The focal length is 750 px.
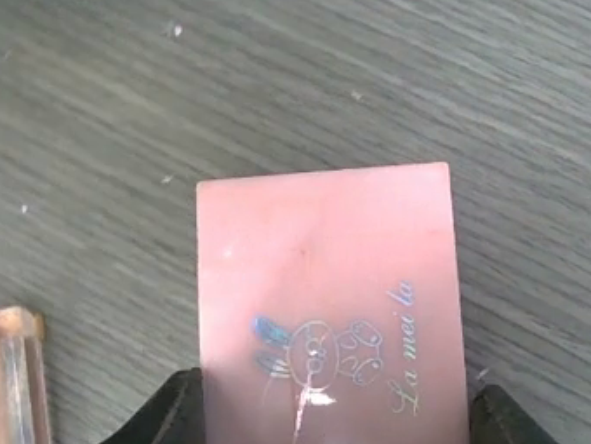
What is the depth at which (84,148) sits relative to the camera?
17.5 centimetres

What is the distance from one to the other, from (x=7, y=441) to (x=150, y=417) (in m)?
0.052

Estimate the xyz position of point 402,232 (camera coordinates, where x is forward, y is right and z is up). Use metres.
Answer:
(0.138, 0.020, -0.002)

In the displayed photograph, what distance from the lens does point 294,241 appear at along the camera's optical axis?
14.1 cm

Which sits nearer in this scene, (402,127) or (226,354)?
(226,354)

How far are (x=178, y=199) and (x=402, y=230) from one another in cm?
5.5

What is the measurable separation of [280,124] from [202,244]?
0.128ft

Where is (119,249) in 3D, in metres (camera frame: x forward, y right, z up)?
(0.168, -0.038, -0.006)

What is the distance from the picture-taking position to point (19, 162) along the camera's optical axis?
17.7cm

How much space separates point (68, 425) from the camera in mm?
159

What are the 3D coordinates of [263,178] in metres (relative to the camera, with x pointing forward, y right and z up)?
(0.145, -0.006, 0.008)

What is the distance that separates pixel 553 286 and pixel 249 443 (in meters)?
0.069

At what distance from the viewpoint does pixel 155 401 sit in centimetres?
12.6

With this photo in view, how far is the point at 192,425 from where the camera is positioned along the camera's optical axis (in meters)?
0.114

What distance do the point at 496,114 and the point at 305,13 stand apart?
49 mm

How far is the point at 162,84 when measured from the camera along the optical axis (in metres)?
0.177

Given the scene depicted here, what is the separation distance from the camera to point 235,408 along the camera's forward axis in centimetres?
13.5

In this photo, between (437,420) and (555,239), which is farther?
(555,239)

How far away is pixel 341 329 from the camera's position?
135mm

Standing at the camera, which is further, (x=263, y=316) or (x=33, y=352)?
(x=33, y=352)

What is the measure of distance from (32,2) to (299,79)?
0.067 metres
